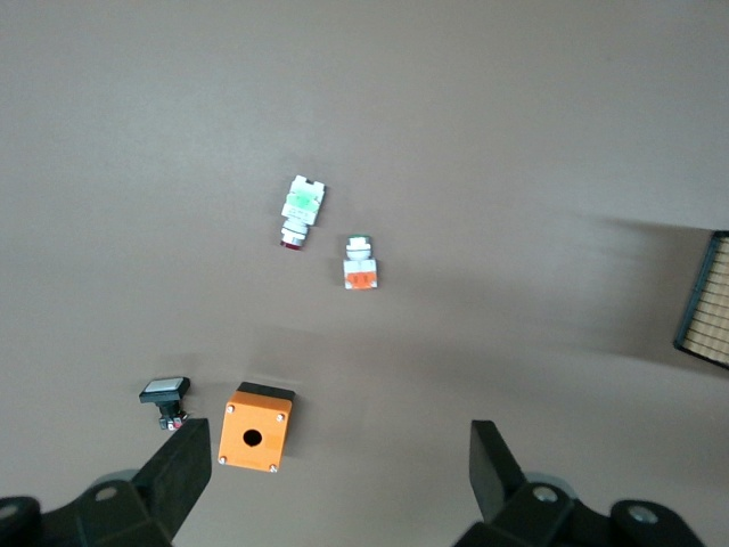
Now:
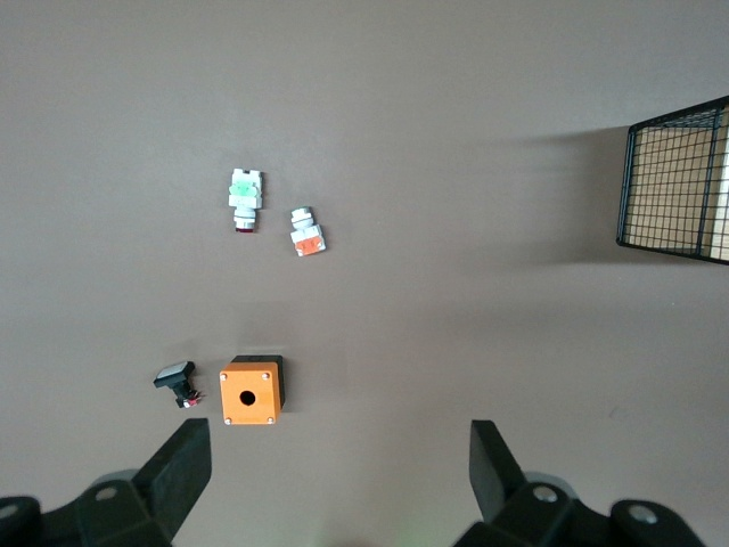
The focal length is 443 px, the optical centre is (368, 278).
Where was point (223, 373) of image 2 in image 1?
[231, 404]
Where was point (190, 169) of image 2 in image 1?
[243, 162]
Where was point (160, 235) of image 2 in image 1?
[188, 228]
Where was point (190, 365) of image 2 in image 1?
[186, 382]
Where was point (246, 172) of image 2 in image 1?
[309, 182]
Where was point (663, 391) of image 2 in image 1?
[682, 504]
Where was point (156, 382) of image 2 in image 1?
[142, 396]
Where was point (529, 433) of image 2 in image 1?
hidden
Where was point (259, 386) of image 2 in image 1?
[269, 427]
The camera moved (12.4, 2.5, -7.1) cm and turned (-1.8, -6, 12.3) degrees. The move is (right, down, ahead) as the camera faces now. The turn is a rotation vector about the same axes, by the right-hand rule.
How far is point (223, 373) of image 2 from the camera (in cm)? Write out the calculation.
Same point in image 1: (231, 404)
Lens distortion: small
Corrected for the turn = (231, 404) rotated by (1.8, 6, -12.3) degrees = (308, 407)
Disparity in x = 308 − 223 = 85 px
Pixels from centre = 308 − 368 = -60 px
Depth = (focal length × move right − pixels from centre × move ahead) ÷ disparity = (443 × 12.4 − (-60) × (-7.1)) ÷ 85 = (5493.2 − 426) ÷ 85 = 5067.2 ÷ 85 = 59.6 cm
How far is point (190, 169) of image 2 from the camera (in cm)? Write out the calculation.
Same point in image 1: (243, 162)
Lens distortion: small
Corrected for the turn = (243, 162) rotated by (1.8, 6, -12.3) degrees = (268, 174)
Disparity in x = 268 − 190 = 78 px
Pixels from centre = 268 − 368 = -100 px
Depth = (focal length × move right − pixels from centre × move ahead) ÷ disparity = (443 × 12.4 − (-100) × (-7.1)) ÷ 78 = (5493.2 − 710) ÷ 78 = 4783.2 ÷ 78 = 61.3 cm
